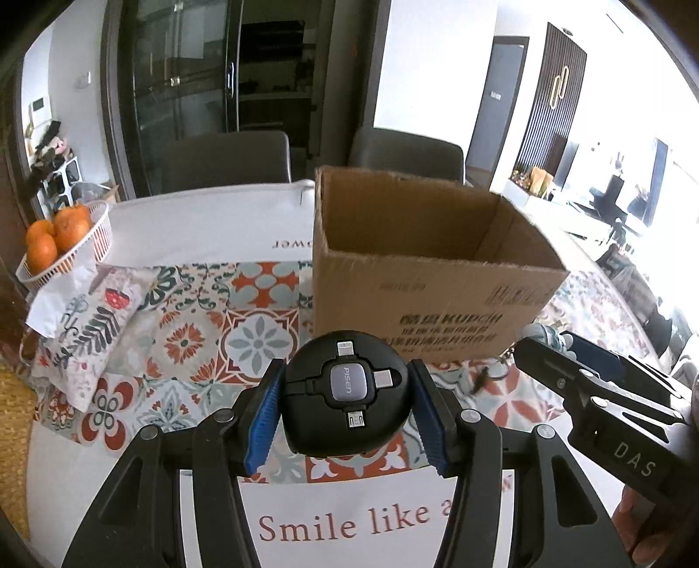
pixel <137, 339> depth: 10 inches
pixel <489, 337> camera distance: 10 inches
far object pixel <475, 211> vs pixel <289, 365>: pixel <475, 211>
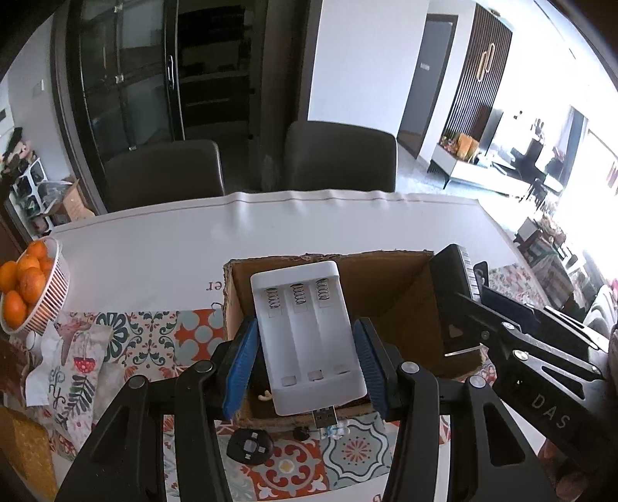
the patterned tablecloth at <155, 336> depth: 12 inches
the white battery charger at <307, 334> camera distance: 5 inches
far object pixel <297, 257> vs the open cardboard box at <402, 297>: the open cardboard box at <402, 297>
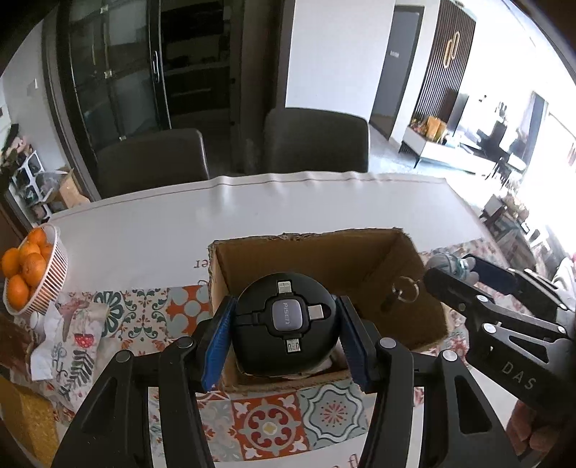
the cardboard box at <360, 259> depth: 12 inches
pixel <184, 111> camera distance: 99 inches
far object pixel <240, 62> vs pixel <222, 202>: pixel <240, 62>
